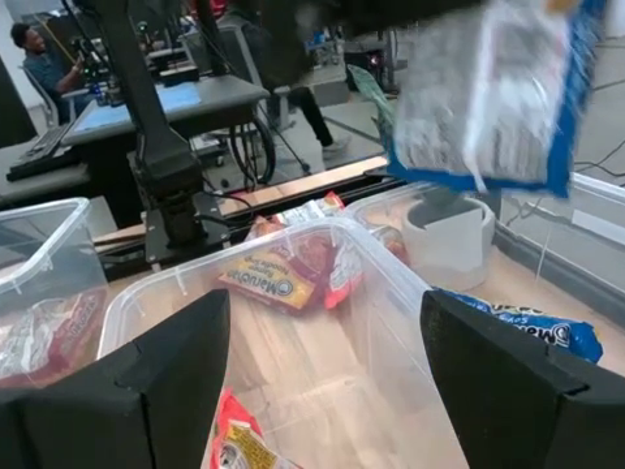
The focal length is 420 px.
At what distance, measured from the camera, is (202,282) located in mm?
315

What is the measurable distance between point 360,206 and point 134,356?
0.988 feet

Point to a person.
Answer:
(37, 52)

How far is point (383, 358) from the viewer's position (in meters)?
0.346

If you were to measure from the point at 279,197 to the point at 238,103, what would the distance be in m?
0.363

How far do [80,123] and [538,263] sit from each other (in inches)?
37.97

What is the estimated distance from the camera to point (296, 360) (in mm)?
409

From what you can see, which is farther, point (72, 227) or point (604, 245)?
point (72, 227)

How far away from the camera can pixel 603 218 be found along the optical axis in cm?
32.8

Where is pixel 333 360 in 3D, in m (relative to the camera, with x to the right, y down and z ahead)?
(0.020, 0.120, 0.407)

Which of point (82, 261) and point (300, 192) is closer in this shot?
point (82, 261)

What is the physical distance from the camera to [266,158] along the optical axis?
1428mm

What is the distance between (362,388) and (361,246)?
0.475 feet

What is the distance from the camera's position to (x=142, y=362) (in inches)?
2.58

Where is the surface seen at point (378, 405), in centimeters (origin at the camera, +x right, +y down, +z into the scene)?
(5.5, 14.4, 35.8)

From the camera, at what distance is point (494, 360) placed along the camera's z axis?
7.8cm

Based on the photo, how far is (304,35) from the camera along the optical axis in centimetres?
19.9

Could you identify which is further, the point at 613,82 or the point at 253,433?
the point at 613,82
